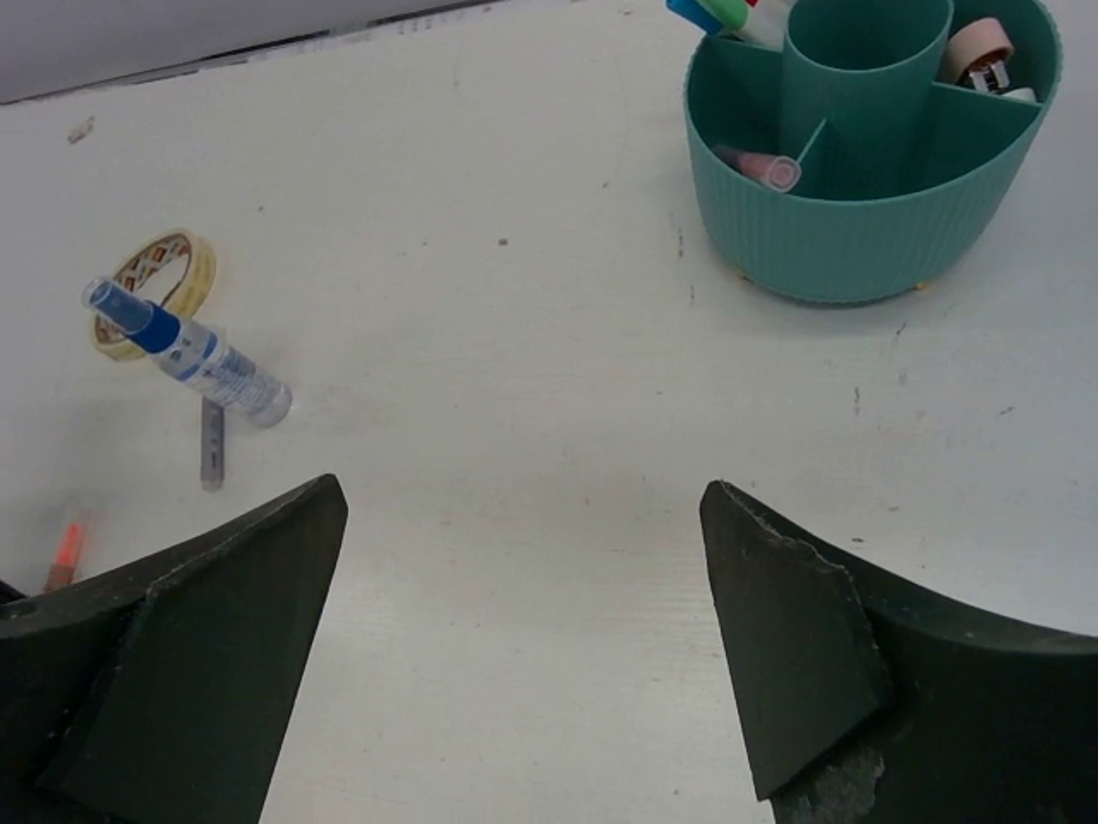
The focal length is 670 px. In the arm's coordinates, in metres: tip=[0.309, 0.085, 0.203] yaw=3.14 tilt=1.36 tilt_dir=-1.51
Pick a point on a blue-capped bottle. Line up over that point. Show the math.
Blue-capped bottle: pixel (189, 351)
Going straight down, the gripper lands at: (649, 631)
Gap right in the picture ≈ -0.218 m
Gap up in the picture ≈ 0.136 m
Picture right, in the arm's axes = (cos(yaw), sin(yaw)) = (cos(3.14), sin(3.14)) = (-1.000, 0.002)
Picture up, in the arm's axes = (-sin(yaw), cos(yaw)) = (-0.002, -1.000)
Move = gap right × picture right + gap up × picture up = -0.218 × (-1.000, 0.002) + 0.136 × (-0.002, -1.000) = (0.218, -0.136) m
Goal = tip + move = (0.309, 0.085) + (0.218, -0.136) = (0.527, -0.051) m
Length of the move = √(0.218² + (-0.136)²) = 0.257 m
Lined up before moving (within 0.02 m)? 0.257 ≥ 0.02, so no
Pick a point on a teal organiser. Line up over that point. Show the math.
Teal organiser: pixel (910, 155)
Going straight down, the gripper lands at: (649, 631)
Gap right in the picture ≈ 0.140 m
Gap up in the picture ≈ 0.189 m
Picture right, in the arm's axes = (cos(yaw), sin(yaw)) = (cos(3.14), sin(3.14)) = (-1.000, 0.002)
Picture up, in the arm's axes = (-sin(yaw), cos(yaw)) = (-0.002, -1.000)
Move = gap right × picture right + gap up × picture up = 0.140 × (-1.000, 0.002) + 0.189 × (-0.002, -1.000) = (-0.140, -0.189) m
Goal = tip + move = (0.309, 0.085) + (-0.140, -0.189) = (0.169, -0.104) m
Length of the move = √((-0.140)² + (-0.189)²) = 0.235 m
Lined up before moving (within 0.02 m)? 0.235 ≥ 0.02, so no
